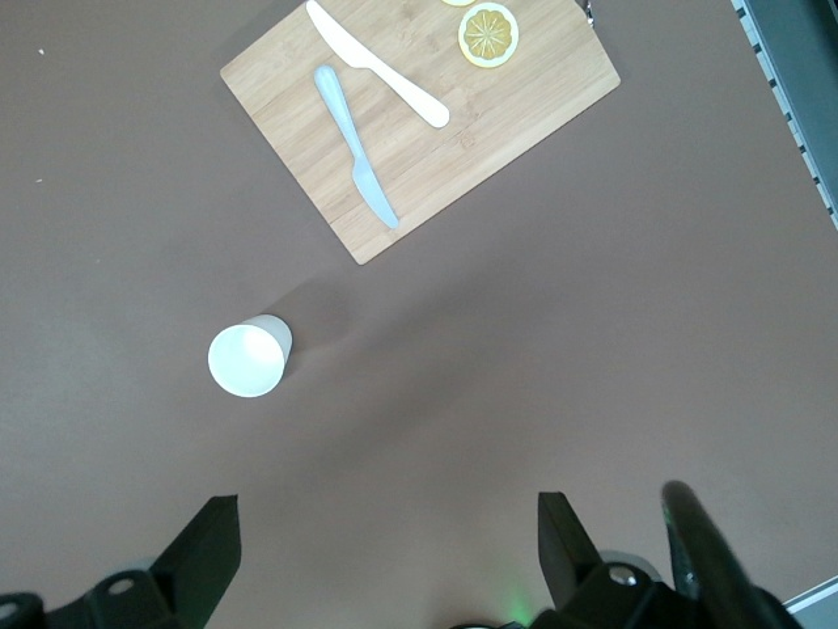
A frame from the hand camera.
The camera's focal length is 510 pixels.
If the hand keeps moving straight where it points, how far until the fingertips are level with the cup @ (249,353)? 13.8 inches.
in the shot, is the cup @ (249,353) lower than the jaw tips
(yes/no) No.
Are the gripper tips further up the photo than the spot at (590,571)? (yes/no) Yes.
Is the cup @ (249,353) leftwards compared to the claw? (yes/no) Yes.
